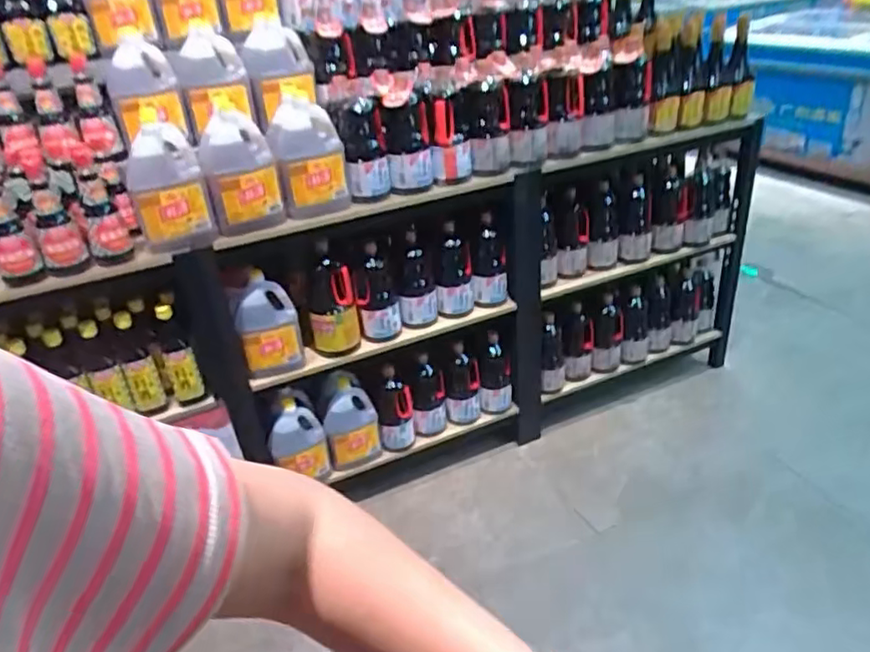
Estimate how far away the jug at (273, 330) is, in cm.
150.5
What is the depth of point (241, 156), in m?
1.278
